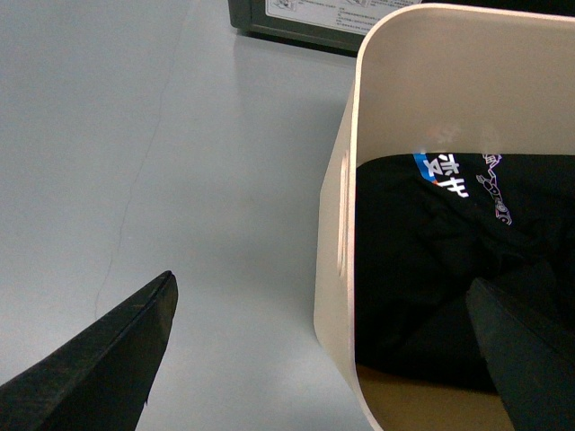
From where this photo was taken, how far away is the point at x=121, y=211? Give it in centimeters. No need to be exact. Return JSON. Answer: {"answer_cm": 40}
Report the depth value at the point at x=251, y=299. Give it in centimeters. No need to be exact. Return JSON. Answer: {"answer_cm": 39}
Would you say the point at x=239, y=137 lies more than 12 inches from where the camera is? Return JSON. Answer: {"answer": true}
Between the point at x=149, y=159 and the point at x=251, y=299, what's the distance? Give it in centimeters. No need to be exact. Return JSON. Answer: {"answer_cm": 20}
